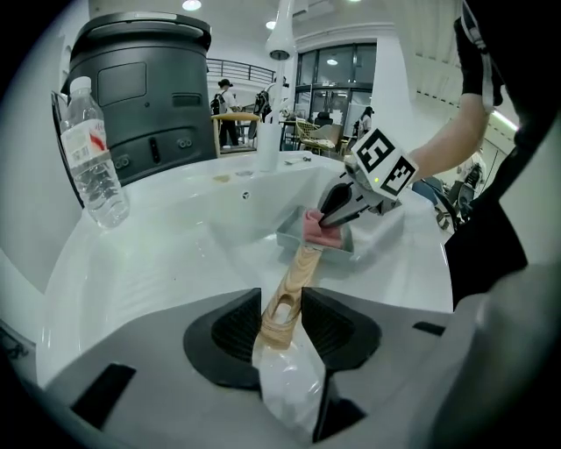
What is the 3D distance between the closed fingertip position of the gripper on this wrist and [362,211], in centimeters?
17.7

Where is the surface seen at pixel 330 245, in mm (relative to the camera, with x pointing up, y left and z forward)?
(-43, -92, 238)

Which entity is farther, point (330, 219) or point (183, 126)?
point (183, 126)

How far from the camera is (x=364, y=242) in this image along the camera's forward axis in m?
0.35

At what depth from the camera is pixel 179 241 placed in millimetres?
183

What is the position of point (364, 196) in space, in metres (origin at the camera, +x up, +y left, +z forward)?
(0.044, -0.137, 0.195)

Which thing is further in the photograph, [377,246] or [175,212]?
[377,246]

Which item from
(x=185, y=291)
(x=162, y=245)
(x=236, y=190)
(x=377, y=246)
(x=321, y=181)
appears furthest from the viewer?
(x=321, y=181)

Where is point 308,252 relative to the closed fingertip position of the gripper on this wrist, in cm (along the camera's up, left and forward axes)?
(1.2, -3.1, 7.4)

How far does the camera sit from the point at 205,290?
12.8 cm

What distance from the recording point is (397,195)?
16.3cm

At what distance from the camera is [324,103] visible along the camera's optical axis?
13.372 ft

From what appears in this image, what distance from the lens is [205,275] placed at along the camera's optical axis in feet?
0.47

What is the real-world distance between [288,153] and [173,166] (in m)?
0.43

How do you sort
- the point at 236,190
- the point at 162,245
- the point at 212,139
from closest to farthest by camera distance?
1. the point at 162,245
2. the point at 236,190
3. the point at 212,139

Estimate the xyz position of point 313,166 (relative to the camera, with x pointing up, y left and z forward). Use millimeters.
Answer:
(189, -107, 411)

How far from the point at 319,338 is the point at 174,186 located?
32.7cm

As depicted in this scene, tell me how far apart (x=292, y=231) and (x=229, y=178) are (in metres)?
0.21

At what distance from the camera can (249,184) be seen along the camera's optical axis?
11.06 inches

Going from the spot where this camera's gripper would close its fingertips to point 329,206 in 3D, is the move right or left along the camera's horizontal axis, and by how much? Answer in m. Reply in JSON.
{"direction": "right", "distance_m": 0.089}

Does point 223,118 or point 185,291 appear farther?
point 223,118

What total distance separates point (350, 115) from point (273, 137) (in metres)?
5.65

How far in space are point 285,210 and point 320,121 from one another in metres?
3.64

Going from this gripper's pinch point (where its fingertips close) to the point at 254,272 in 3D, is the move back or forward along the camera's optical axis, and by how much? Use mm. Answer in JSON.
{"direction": "forward", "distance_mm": 144}

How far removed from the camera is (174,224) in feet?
0.65

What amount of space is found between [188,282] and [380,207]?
301 millimetres
